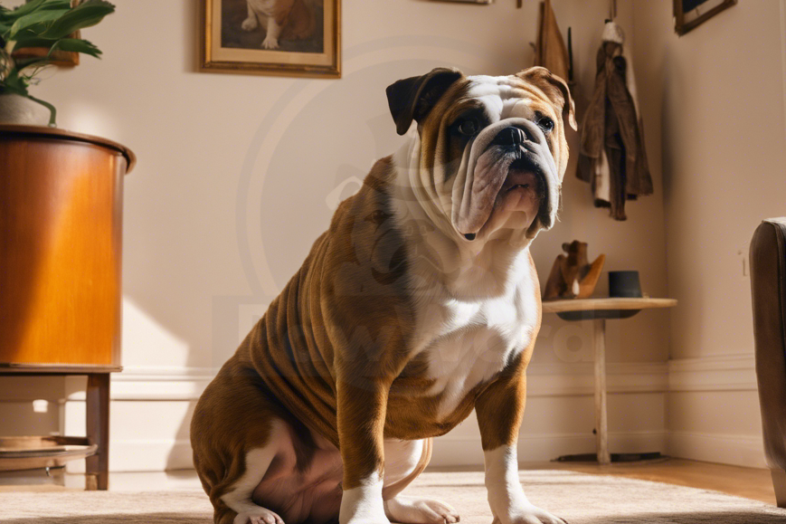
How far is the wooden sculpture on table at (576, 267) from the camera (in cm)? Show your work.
Edge pixels: (578, 240), (556, 300)
Actual size: about 25.9 cm
Apparent size = sqrt((578 - 556)^2 + (300 - 240)^2) = 64 px
Focal length: about 970 px
Distance from the camera = focal length * actual size / apparent size = 970 * 25.9 / 64 = 392.5 cm
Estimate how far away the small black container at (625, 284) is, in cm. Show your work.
Edge pixels: (608, 284), (640, 284)
Actual size: about 12.7 cm
Apparent size = 640 - 608 = 32 px
Distance from the camera = focal length * actual size / apparent size = 970 * 12.7 / 32 = 385.0 cm
